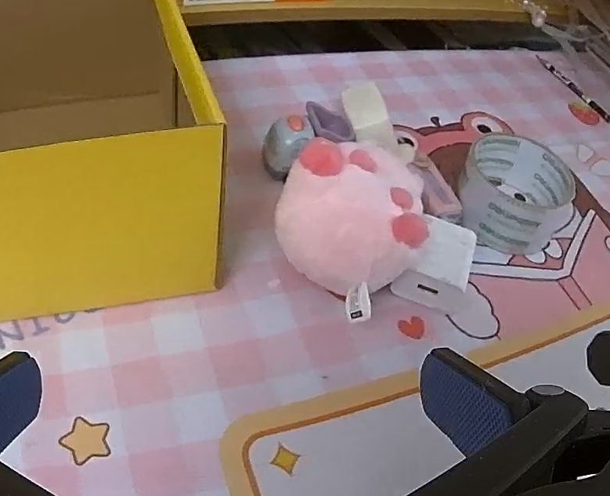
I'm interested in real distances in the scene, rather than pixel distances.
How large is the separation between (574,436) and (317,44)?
1.919ft

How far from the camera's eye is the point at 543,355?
335mm

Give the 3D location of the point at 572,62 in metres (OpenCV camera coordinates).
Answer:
(0.326, -0.214, 0.623)

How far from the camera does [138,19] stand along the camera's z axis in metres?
0.409

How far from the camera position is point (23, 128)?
412mm

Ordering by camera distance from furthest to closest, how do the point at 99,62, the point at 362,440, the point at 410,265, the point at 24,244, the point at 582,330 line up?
1. the point at 99,62
2. the point at 582,330
3. the point at 410,265
4. the point at 362,440
5. the point at 24,244

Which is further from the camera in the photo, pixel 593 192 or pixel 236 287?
pixel 593 192

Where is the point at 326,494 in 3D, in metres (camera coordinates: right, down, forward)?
(0.013, 0.117, 0.262)

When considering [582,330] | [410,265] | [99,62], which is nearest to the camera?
[410,265]

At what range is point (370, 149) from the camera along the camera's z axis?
0.343m

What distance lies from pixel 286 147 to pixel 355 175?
87mm

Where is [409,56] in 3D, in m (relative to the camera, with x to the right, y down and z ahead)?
(0.108, -0.189, 0.559)

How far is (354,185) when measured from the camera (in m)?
0.308

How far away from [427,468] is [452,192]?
199 mm

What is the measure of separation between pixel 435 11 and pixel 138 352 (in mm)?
469

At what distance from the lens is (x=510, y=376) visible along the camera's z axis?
1.056ft

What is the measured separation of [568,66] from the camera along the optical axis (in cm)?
61.4

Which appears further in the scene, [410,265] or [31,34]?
[31,34]

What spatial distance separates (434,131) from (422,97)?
0.170 feet

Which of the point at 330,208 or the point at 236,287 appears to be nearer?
the point at 330,208

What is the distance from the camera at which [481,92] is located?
0.532 metres

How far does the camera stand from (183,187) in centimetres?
26.6

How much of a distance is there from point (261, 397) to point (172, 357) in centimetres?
5.2
